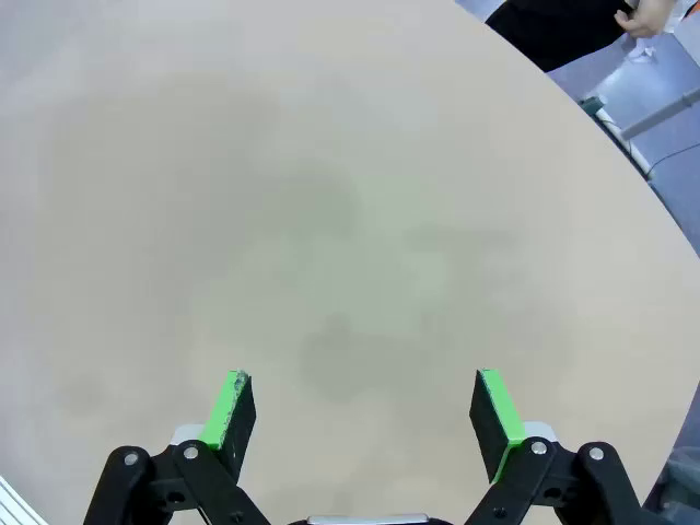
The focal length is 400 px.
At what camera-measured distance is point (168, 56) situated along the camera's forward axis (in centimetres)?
25.5

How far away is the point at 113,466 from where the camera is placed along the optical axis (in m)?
0.08

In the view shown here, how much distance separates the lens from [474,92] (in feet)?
0.96

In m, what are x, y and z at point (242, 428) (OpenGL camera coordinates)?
(-0.036, -0.052, -0.119)

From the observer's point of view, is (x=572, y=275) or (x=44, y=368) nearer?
(x=44, y=368)

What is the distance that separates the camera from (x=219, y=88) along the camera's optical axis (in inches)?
10.19

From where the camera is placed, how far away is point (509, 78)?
0.30 m

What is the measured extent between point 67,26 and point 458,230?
1.280 feet

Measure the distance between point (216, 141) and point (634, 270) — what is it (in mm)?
371

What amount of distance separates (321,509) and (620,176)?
1.262 feet

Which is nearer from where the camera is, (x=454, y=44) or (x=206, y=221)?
(x=206, y=221)

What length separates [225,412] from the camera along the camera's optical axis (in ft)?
0.36

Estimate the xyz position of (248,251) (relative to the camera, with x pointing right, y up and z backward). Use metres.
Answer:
(-0.067, 0.012, -0.250)

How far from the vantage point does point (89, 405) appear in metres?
0.22

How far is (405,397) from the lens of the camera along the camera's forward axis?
25.6cm

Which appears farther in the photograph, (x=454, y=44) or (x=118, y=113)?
(x=454, y=44)

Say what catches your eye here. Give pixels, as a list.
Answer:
- dark trousers [547, 26]

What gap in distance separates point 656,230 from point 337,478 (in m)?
0.37
